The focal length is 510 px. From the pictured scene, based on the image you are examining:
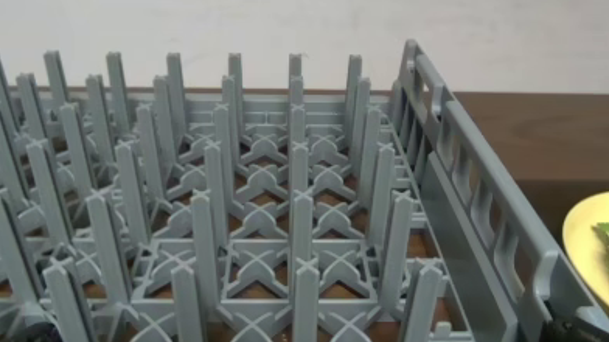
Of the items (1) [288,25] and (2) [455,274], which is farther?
(1) [288,25]

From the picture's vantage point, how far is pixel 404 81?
1.504 ft

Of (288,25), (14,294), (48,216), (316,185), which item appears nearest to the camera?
(14,294)

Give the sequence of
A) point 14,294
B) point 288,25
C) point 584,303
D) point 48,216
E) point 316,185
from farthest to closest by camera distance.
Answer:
point 288,25
point 316,185
point 48,216
point 14,294
point 584,303

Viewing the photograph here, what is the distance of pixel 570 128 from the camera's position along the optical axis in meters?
0.546

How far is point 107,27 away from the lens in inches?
22.38

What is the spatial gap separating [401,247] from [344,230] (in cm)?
9.3

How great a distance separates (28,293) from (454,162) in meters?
0.275

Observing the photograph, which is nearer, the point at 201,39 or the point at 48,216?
the point at 48,216

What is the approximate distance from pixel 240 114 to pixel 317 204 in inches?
5.35

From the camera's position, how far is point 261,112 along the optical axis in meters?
0.508

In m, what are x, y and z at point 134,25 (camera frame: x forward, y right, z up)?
(0.569, -0.193, 0.165)

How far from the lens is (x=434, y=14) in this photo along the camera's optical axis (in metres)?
0.577

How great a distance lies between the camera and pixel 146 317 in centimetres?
28.3

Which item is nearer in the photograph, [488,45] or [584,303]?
[584,303]

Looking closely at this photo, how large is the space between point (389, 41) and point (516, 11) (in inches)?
5.85

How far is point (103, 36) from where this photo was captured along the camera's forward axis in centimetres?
57.4

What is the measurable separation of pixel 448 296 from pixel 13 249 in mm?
260

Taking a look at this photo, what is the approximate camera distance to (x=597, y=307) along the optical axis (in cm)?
19.4

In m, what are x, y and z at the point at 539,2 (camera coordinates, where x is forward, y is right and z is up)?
(0.574, 0.268, 0.192)

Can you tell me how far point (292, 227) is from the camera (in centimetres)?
27.0

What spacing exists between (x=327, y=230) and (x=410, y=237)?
0.209ft

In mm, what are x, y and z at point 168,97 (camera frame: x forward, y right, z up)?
(430, -116, 63)
